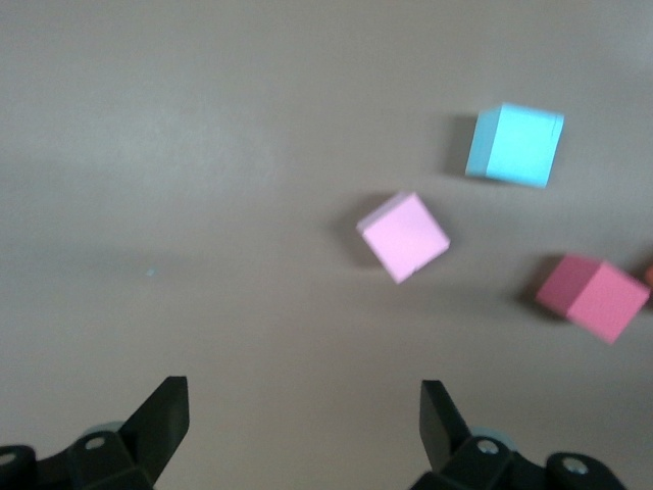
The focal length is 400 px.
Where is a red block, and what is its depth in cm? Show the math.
Pixel: (593, 297)
Edge pixels: (576, 324), (609, 263)
Size in pixels = sqrt((609 - 576)^2 + (324 - 263)^2) = 69 px
Actual size ≈ 6.7 cm
Depth = focal length * actual size / size in pixels = 400 * 6.7 / 69 = 38.8 cm
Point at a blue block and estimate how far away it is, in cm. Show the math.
Pixel: (515, 144)
Edge pixels: (472, 136), (554, 154)
Size in pixels = sqrt((554 - 472)^2 + (154 - 136)^2) = 84 px
Actual size ≈ 7.9 cm
Depth = focal length * actual size / size in pixels = 400 * 7.9 / 84 = 37.6 cm
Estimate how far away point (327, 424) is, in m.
0.471
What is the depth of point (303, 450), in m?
0.477
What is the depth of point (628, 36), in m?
0.399
